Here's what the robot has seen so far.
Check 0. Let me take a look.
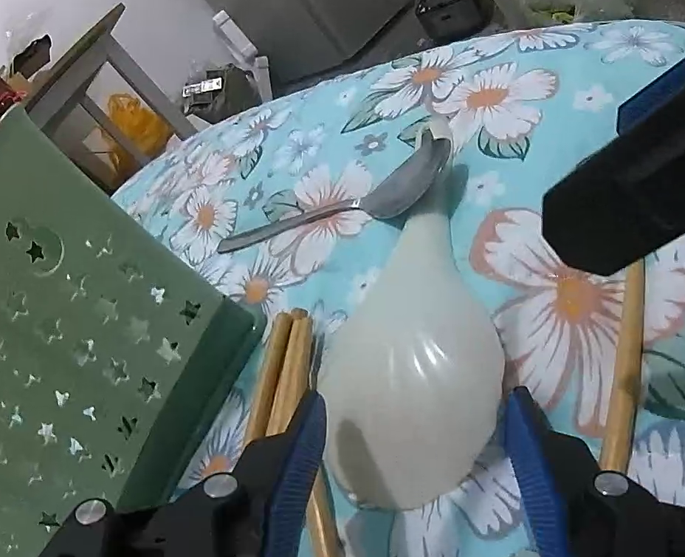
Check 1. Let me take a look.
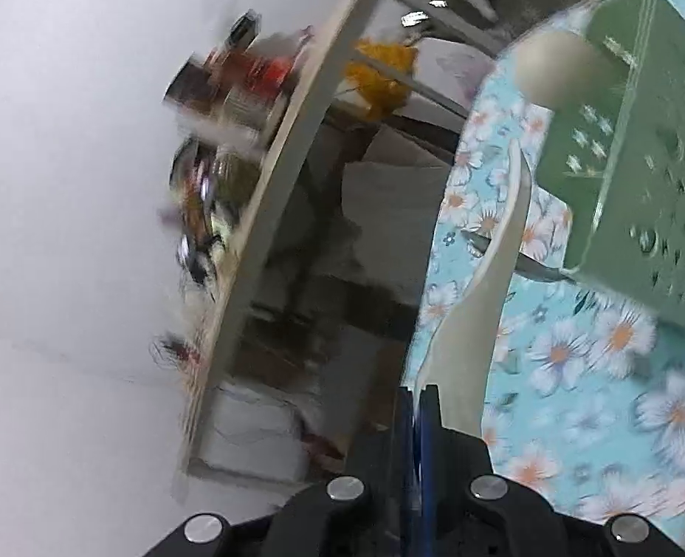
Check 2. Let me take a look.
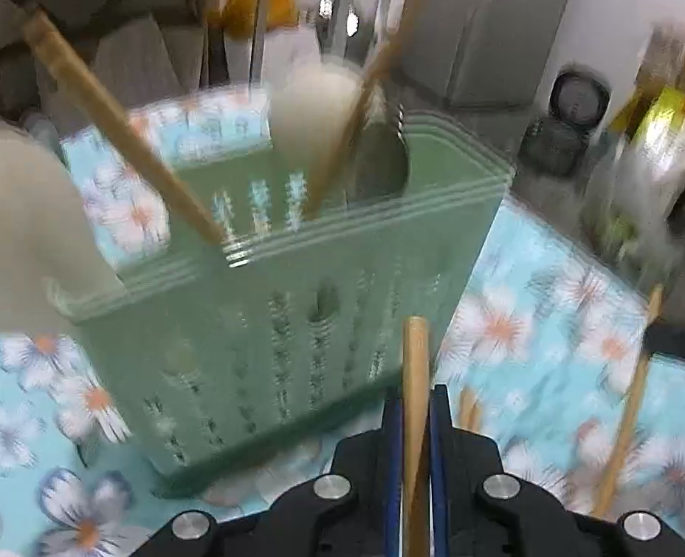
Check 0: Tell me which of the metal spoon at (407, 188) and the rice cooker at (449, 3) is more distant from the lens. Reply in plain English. Between the rice cooker at (449, 3) and the metal spoon at (407, 188), the one that lies farther from the camera is the rice cooker.
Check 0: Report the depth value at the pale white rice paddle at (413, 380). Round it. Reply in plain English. The scene depth at the pale white rice paddle at (413, 380) is 12 cm.
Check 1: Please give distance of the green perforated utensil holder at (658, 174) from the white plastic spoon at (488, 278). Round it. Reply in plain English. A straight line from the green perforated utensil holder at (658, 174) to the white plastic spoon at (488, 278) would be 13 cm long.
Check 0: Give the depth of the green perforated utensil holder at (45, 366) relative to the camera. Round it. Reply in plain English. From where the picture was taken, the green perforated utensil holder at (45, 366) is about 14 cm away.
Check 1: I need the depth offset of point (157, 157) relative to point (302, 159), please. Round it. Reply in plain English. From the camera, point (157, 157) is more distant than point (302, 159) by 112 cm.
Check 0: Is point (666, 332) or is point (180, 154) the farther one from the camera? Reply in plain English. Between point (180, 154) and point (666, 332), the one that lies farther from the camera is point (180, 154).
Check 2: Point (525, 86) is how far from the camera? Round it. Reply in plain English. By my estimate, point (525, 86) is 205 cm from the camera.
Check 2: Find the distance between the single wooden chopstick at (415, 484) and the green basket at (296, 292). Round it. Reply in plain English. Straight-line distance, the single wooden chopstick at (415, 484) to the green basket at (296, 292): 8 cm.
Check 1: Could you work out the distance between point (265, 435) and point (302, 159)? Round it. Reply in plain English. The 3D distance between point (265, 435) and point (302, 159) comes to 153 cm.
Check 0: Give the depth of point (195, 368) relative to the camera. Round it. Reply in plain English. The depth of point (195, 368) is 19 cm.
